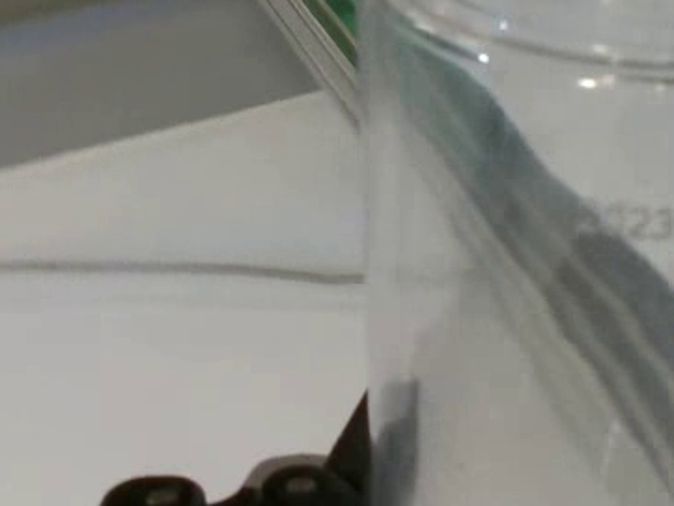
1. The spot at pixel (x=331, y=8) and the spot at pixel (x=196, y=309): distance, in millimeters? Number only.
339
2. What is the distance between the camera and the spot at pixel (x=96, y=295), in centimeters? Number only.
85
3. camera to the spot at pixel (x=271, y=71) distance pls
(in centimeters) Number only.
108
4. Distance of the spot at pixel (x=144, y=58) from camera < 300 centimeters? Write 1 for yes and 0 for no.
1
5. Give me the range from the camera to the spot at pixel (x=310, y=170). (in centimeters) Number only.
96
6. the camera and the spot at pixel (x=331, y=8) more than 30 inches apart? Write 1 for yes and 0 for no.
1
